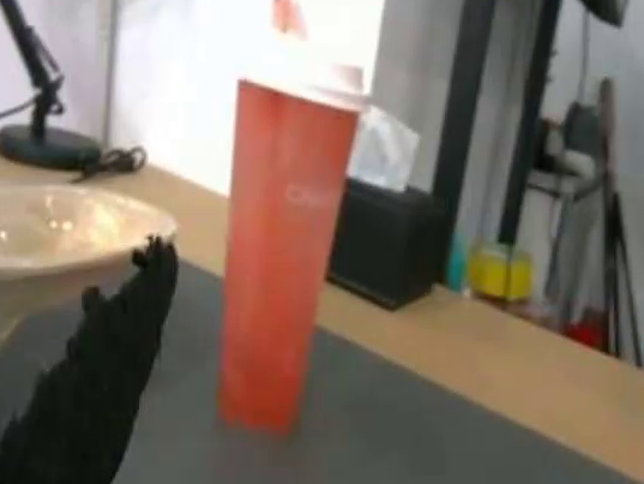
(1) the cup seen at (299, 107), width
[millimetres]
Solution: That'd be about 66 millimetres.
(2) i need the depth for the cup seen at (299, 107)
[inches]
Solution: I'd estimate 13.5 inches.
